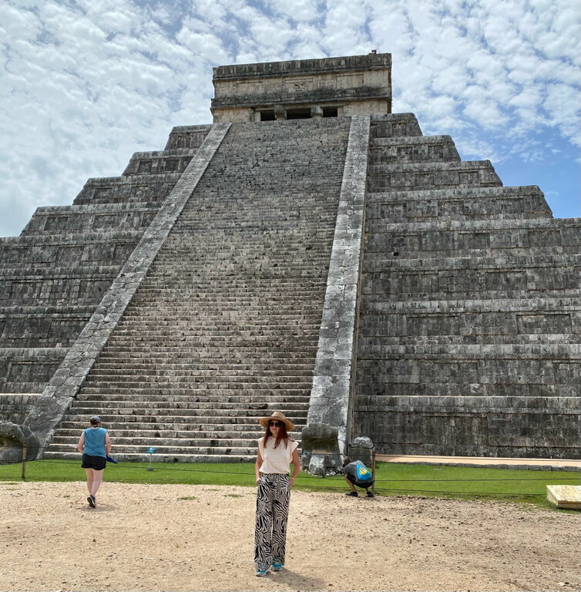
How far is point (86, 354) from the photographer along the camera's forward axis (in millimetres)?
13969

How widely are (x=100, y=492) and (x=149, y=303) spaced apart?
25.3 feet

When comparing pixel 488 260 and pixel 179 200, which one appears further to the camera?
pixel 179 200

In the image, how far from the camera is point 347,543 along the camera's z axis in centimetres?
591

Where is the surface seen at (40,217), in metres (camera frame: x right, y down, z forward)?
(-8.40, -2.63, 21.19)

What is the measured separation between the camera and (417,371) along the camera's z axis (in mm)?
14102

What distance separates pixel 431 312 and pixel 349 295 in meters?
2.09

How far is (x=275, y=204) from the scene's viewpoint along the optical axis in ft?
63.9

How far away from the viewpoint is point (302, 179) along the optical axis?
20906 mm

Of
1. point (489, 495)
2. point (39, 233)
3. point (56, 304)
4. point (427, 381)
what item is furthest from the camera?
point (39, 233)

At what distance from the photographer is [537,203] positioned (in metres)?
18.4

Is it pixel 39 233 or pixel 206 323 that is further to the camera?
pixel 39 233

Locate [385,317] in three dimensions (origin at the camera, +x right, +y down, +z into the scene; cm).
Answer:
(230, 51, 1527)

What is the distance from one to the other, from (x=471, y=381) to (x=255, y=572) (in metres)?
9.70

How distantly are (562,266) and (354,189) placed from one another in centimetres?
659

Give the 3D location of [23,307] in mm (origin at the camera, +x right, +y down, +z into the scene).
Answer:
(-7298, 326, 17234)

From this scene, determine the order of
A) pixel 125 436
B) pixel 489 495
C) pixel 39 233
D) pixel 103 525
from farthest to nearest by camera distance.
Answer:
pixel 39 233 > pixel 125 436 > pixel 489 495 > pixel 103 525

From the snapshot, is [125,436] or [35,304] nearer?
[125,436]

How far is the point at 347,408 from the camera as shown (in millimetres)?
11562

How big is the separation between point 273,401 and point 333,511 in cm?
498

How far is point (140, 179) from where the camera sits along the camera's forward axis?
22.8m

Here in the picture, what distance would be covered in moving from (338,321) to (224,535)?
8107 millimetres

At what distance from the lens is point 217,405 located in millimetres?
12336
